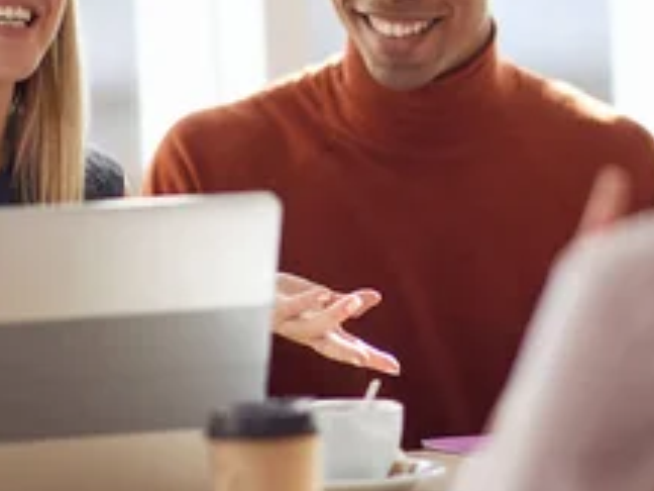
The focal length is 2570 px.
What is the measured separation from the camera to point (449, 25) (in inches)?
125

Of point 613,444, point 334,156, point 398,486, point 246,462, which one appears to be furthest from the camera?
point 334,156

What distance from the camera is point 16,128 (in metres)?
2.78

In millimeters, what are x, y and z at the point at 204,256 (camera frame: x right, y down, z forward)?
(-88, 8, 1836)

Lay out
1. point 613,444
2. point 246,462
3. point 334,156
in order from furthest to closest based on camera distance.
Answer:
point 334,156 → point 246,462 → point 613,444

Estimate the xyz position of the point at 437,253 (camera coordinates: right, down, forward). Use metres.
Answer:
(0.13, 0.01, 3.06)

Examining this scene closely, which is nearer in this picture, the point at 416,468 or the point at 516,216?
the point at 416,468

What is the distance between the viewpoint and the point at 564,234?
311cm

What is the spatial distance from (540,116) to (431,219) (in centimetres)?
22

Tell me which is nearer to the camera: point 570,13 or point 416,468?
point 416,468

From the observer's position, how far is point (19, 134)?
9.07 ft

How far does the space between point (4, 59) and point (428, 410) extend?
2.16ft

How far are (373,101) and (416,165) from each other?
0.31 feet

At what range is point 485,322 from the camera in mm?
3041

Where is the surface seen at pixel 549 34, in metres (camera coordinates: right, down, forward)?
(0.43, -0.40, 4.93)

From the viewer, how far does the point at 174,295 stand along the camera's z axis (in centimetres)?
183

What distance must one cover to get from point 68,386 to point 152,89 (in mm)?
2794

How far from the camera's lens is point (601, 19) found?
4.94 meters

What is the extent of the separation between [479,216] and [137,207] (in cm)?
134

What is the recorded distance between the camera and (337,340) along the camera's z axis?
2.40 meters

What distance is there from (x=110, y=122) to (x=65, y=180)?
185 cm

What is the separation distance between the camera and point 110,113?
4.59 metres

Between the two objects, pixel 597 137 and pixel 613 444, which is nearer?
pixel 613 444
